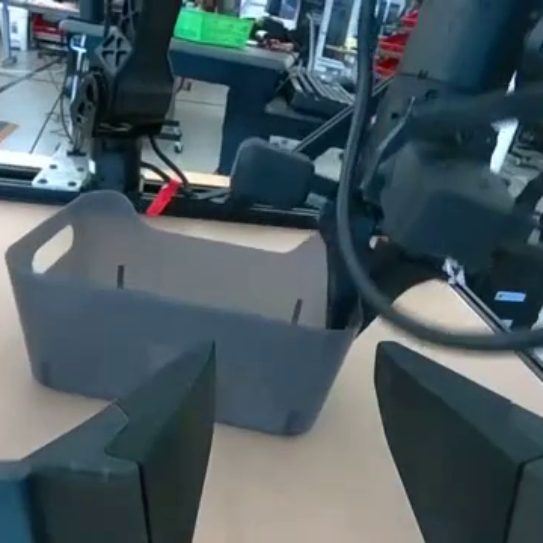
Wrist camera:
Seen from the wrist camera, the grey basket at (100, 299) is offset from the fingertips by 94 millimeters left.
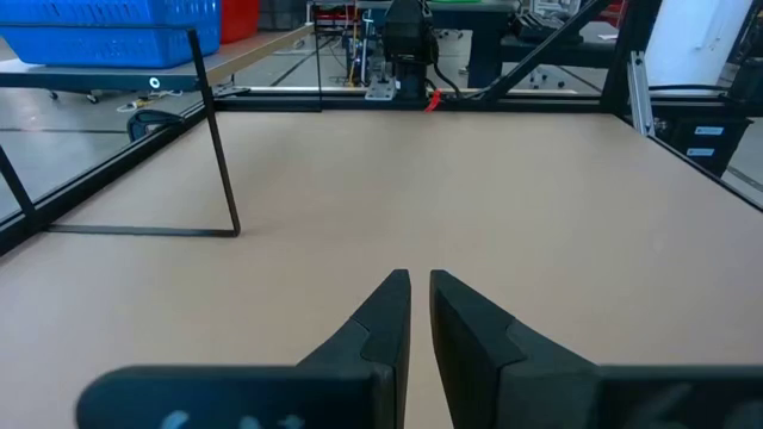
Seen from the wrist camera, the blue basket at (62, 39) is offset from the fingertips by 298 millimeters left.
